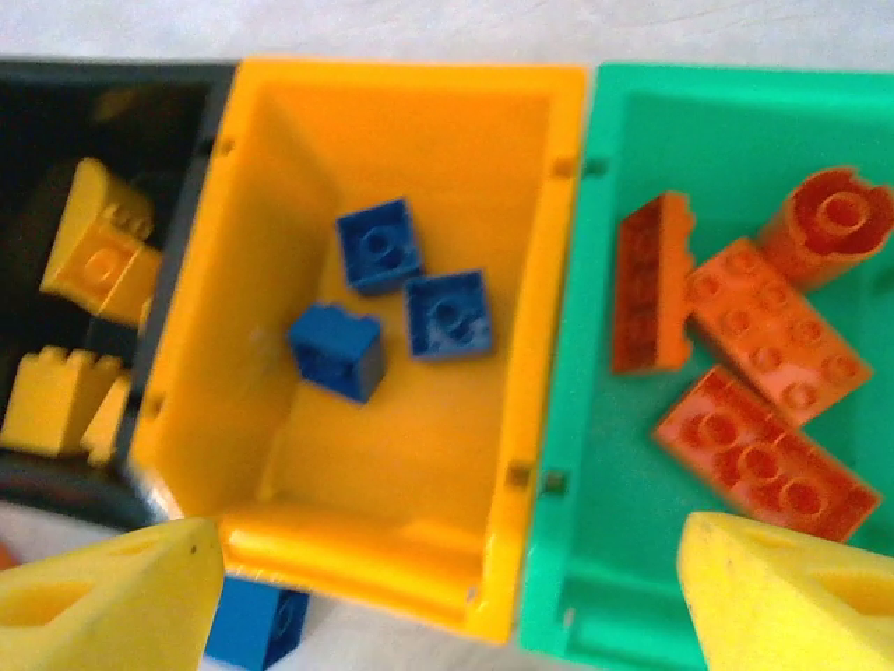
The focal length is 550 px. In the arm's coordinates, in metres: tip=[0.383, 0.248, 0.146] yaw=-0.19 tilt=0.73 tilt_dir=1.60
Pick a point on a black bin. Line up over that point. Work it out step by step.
Black bin: at (84, 77)
Spot straight below the gripper: (485, 520)
Offset right in the picture ≈ -0.152 m
Offset up in the picture ≈ 0.161 m
Picture right, in the arm's axes = (cos(yaw), sin(yaw)) = (cos(-0.19), sin(-0.19)) = (0.982, -0.189)
Picture up, in the arm's axes = (-sin(yaw), cos(yaw)) = (0.189, 0.982)
Move = offset right × picture right + offset up × picture up = -0.152 × (0.982, -0.189) + 0.161 × (0.189, 0.982) = (-0.119, 0.187) m
Goal = tip + move = (0.383, 0.248) + (-0.119, 0.187) = (0.264, 0.435) m
Distance to move = √((-0.119)² + 0.187²) = 0.222 m
Already lined up (within 0.02 m)? 0.222 ≥ 0.02, so no
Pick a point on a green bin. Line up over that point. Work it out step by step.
Green bin: at (727, 126)
Spot straight below the gripper: (485, 520)
Offset right in the picture ≈ 0.075 m
Offset up in the picture ≈ 0.112 m
Picture right, in the arm's axes = (cos(yaw), sin(yaw)) = (cos(-0.19), sin(-0.19)) = (0.982, -0.189)
Picture up, in the arm's axes = (-sin(yaw), cos(yaw)) = (0.189, 0.982)
Move = offset right × picture right + offset up × picture up = 0.075 × (0.982, -0.189) + 0.112 × (0.189, 0.982) = (0.095, 0.096) m
Goal = tip + move = (0.383, 0.248) + (0.095, 0.096) = (0.478, 0.344) m
Distance to move = √(0.095² + 0.096²) = 0.135 m
Already lined up (within 0.02 m)? 0.135 ≥ 0.02, so no
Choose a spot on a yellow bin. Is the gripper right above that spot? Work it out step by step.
Yellow bin: at (407, 113)
Spot straight below the gripper: (485, 520)
Offset right in the picture ≈ -0.025 m
Offset up in the picture ≈ 0.133 m
Picture right, in the arm's axes = (cos(yaw), sin(yaw)) = (cos(-0.19), sin(-0.19)) = (0.982, -0.189)
Picture up, in the arm's axes = (-sin(yaw), cos(yaw)) = (0.189, 0.982)
Move = offset right × picture right + offset up × picture up = -0.025 × (0.982, -0.189) + 0.133 × (0.189, 0.982) = (0.001, 0.135) m
Goal = tip + move = (0.383, 0.248) + (0.001, 0.135) = (0.384, 0.383) m
Distance to move = √(0.001² + 0.135²) = 0.135 m
Lined up (within 0.02 m)? 0.135 ≥ 0.02, so no
